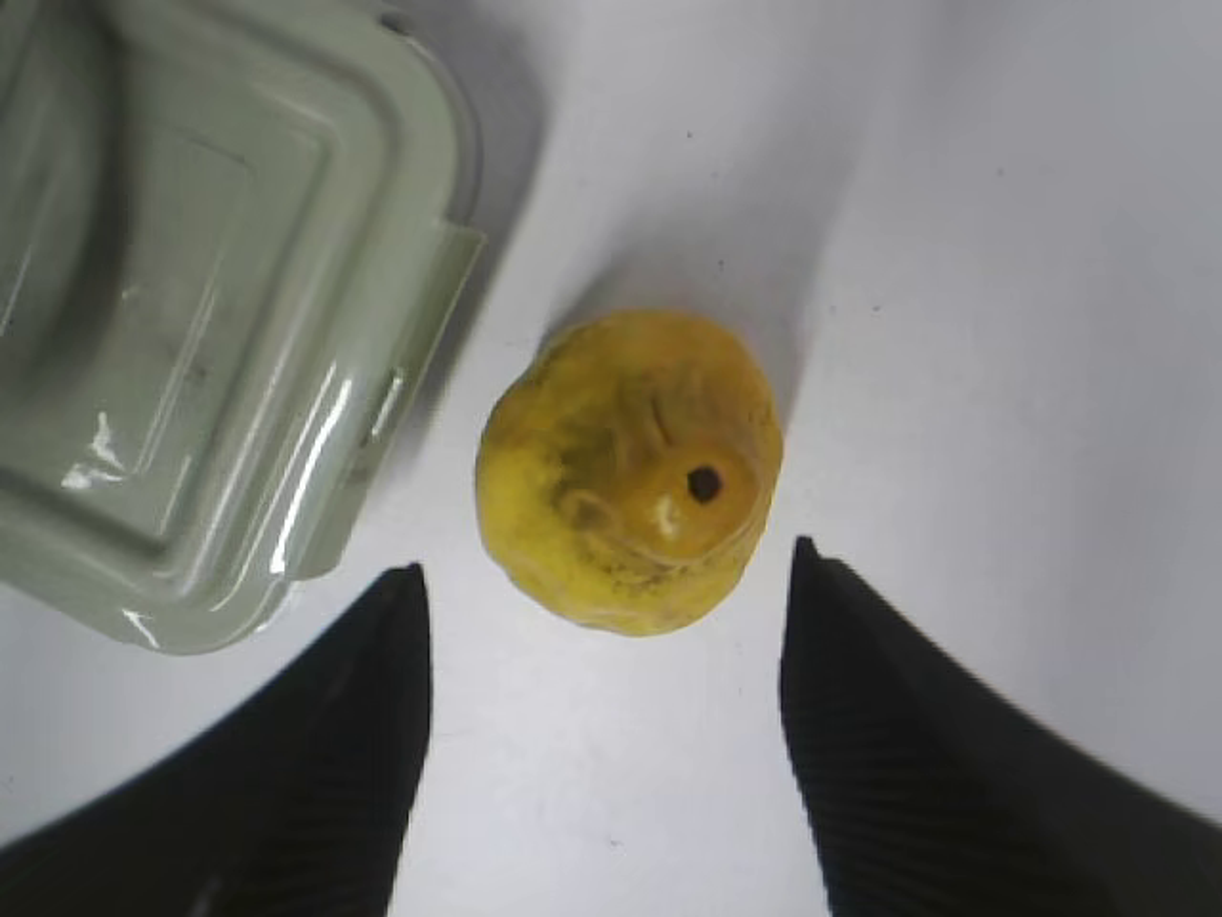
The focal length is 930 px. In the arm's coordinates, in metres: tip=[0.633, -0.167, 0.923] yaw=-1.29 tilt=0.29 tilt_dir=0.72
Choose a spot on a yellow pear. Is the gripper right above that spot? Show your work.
Yellow pear: pixel (631, 459)
Spot straight below the gripper: (631, 533)
Gap right in the image ≈ -0.001 m
Gap up in the image ≈ 0.012 m
Image right, in the arm's axes = (cos(yaw), sin(yaw)) = (cos(-1.29), sin(-1.29)) = (0.277, -0.961)
Image up, in the arm's axes = (-sin(yaw), cos(yaw)) = (0.961, 0.277)
Move = gap right · image right + gap up · image up = -0.001 · (0.277, -0.961) + 0.012 · (0.961, 0.277) = (0.011, 0.004) m
Target = tip + move = (0.633, -0.167) + (0.011, 0.004) = (0.644, -0.163) m
Distance to move = √(0.011² + 0.004²) = 0.012 m
Lined up (within 0.02 m)? 0.012 < 0.02, so yes
